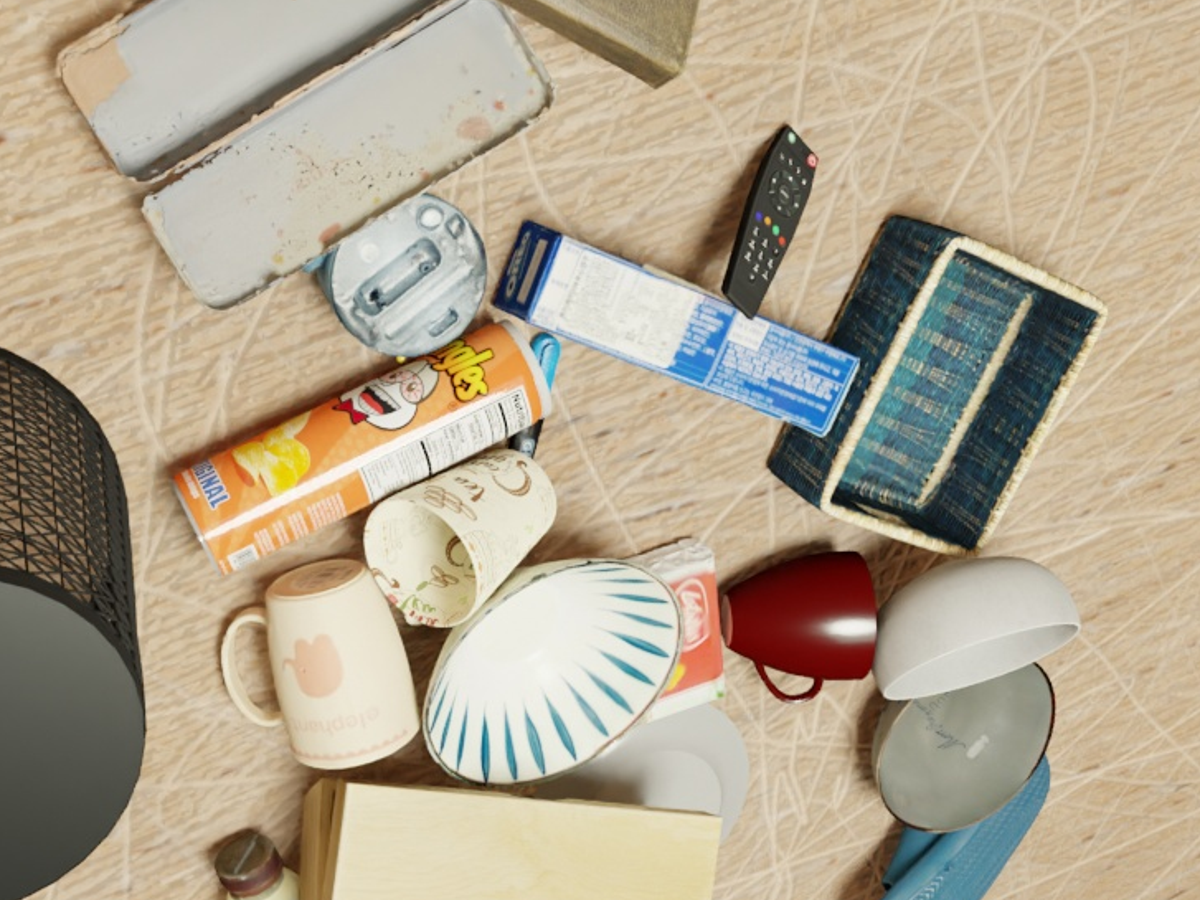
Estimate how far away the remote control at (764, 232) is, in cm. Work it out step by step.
Opposite edges: (798, 133), (734, 306)
Real span across the view ≈ 10.8 cm
Apparent span = √((798 - 734)² + (306 - 133)²) = 184 px
Focal length ≈ 1510 px
Distance from the camera = focal length · real span / apparent span = 1510 · 10.8 / 184 = 88.6 cm
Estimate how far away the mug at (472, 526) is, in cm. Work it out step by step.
Opposite edges: (377, 585), (556, 495)
Real span across the view ≈ 11.9 cm
Apparent span = √((556 - 377)² + (585 - 495)²) = 200 px
Distance from the camera = focal length · real span / apparent span = 1510 · 11.9 / 200 = 89.8 cm
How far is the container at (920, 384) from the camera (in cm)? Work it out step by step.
Opposite edges: (1002, 252), (868, 529)
Real span across the view ≈ 19.8 cm
Apparent span = √((1002 - 868)² + (529 - 252)²) = 308 px
Distance from the camera = focal length · real span / apparent span = 1510 · 19.8 / 308 = 97.1 cm
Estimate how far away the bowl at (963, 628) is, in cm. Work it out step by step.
Opposite edges: (872, 669), (1076, 606)
Real span across the view ≈ 14.1 cm
Apparent span = √((1076 - 872)² + (669 - 606)²) = 214 px
Distance from the camera = focal length · real span / apparent span = 1510 · 14.1 / 214 = 99.5 cm
